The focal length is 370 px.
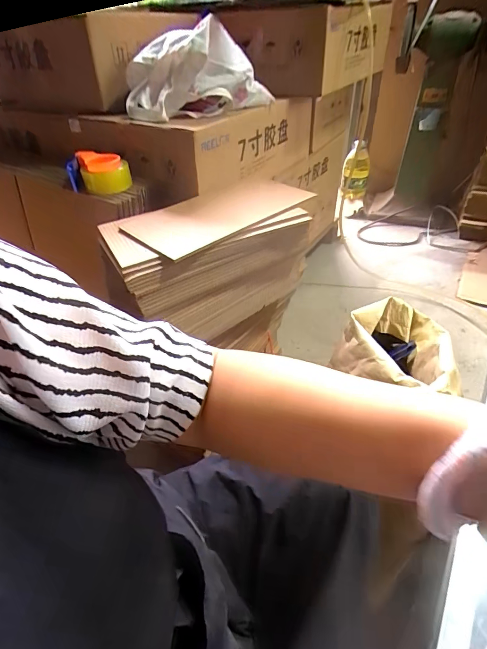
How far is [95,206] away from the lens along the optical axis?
81.9 centimetres

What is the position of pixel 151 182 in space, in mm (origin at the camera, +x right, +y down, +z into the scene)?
(-239, -371, 968)

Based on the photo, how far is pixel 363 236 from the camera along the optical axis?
1.898 m

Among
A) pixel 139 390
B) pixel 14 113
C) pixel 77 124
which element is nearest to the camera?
pixel 139 390

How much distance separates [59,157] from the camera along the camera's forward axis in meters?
1.086

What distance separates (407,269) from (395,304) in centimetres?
89.9

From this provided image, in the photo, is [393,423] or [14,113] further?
[14,113]

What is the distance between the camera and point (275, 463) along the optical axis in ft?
0.842

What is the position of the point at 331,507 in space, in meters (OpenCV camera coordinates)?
(0.108, 0.223, 0.451)

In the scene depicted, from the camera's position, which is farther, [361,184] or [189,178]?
[361,184]

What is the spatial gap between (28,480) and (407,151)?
210.0cm

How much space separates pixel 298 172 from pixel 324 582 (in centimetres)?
123.8

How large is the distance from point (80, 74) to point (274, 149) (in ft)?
1.841

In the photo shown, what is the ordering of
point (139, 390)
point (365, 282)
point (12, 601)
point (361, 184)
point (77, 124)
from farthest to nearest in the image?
point (361, 184) → point (365, 282) → point (77, 124) → point (139, 390) → point (12, 601)

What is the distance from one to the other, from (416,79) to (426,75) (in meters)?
0.199

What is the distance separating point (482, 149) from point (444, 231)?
15.38 inches

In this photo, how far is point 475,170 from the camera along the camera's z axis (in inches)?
69.46

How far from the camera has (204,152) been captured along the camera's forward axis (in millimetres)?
892

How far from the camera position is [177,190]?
0.926m

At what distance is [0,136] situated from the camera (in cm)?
132.1

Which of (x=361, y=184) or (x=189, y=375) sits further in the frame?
(x=361, y=184)

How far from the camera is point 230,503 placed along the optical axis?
0.455 m

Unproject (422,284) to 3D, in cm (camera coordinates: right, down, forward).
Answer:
(75.6, -16.8, 156.5)
